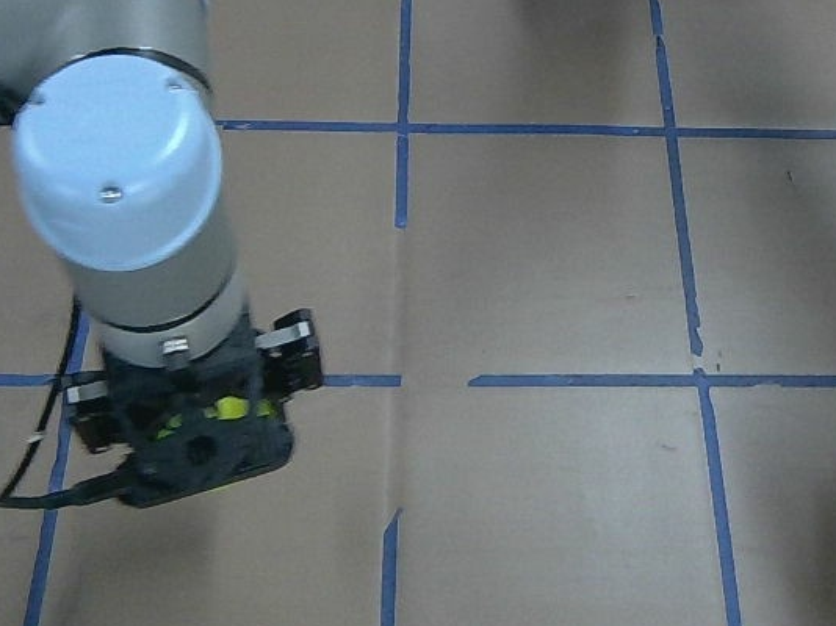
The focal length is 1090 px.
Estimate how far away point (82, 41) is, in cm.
47.5
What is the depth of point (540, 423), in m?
0.838
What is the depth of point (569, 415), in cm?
84.3
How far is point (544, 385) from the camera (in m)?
0.858
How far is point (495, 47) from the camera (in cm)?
102.7
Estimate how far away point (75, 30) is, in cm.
47.9
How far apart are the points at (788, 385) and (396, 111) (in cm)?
40.9
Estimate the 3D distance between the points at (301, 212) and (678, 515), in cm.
39.5
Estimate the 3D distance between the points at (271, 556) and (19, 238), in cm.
34.2
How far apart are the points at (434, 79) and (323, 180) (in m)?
0.144
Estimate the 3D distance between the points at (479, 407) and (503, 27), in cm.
37.9
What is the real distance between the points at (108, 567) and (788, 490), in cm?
50.2
